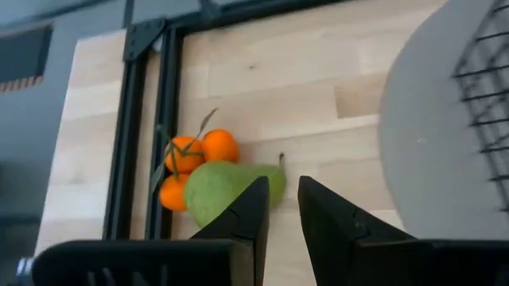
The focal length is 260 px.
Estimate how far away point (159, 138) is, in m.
0.312
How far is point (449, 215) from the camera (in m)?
0.226
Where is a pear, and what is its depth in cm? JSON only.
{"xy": [219, 179], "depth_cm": 21.8}
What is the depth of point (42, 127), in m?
1.248
